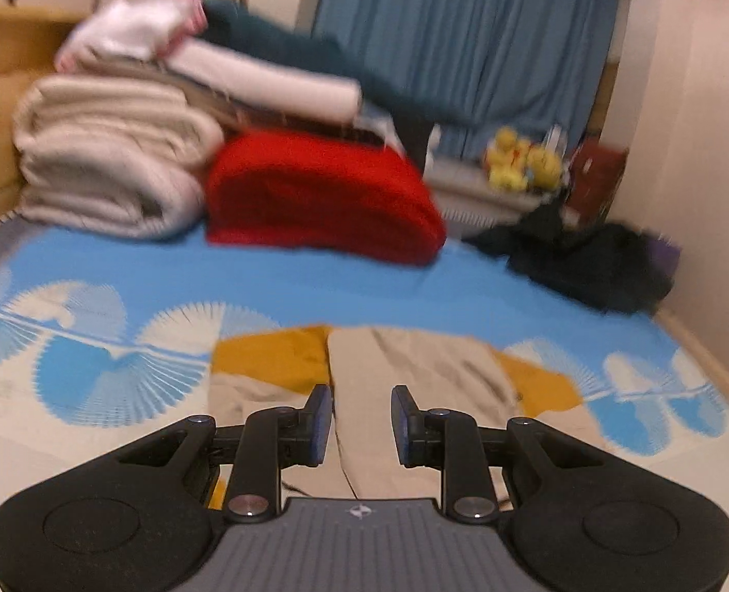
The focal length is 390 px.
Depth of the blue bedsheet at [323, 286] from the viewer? 79.1 centimeters.
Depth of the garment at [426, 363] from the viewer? 56.1 centimeters.
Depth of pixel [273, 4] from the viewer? 100.9 centimeters.
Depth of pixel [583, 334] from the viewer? 83.1 centimeters.
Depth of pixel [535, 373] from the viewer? 63.9 centimeters.
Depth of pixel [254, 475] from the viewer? 7.0 centimeters.
